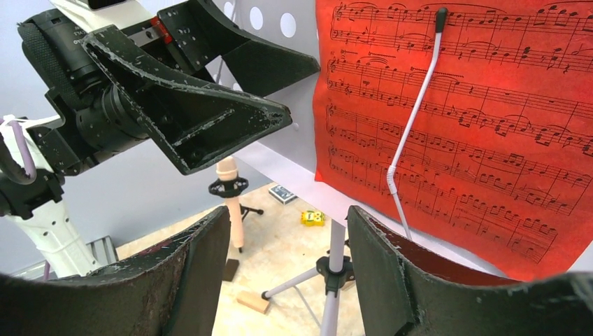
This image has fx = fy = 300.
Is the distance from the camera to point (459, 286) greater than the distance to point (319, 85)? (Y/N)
N.

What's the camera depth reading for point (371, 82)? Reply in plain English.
Somewhere near 22.2 cm.

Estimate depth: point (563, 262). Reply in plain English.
Approximately 18.0 cm.

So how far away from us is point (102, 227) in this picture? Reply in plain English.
Around 86.8 cm.

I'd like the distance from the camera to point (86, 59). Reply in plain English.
Its depth is about 24.4 cm.

